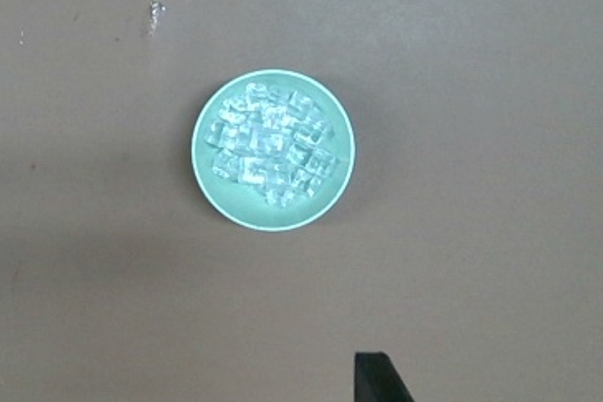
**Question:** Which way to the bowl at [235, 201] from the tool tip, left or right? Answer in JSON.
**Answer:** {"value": "right"}

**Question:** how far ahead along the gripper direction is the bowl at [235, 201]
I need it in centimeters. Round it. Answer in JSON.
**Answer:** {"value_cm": 40}

